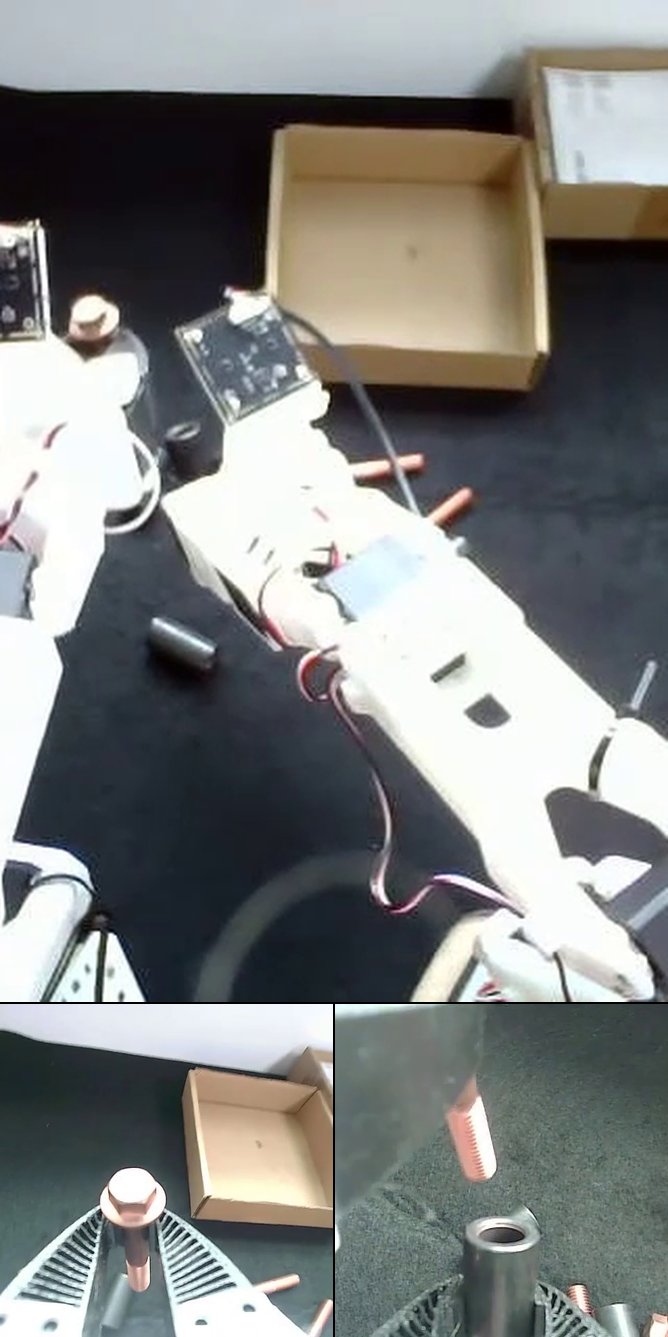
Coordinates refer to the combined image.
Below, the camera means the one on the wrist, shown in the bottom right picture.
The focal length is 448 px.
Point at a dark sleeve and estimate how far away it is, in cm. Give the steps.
Pixel: (503, 1274)
Edge pixels: (461, 1284), (534, 1288)
Span in pixels = √((534 − 461)² + (1288 − 1284)²) = 73 px
Actual span ≈ 1.9 cm
Depth = focal length × actual span / span in pixels = 448 × 1.9 / 73 = 11.7 cm
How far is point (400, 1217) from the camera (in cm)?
23.5
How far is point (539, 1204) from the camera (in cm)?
23.7
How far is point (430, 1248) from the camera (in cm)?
22.8
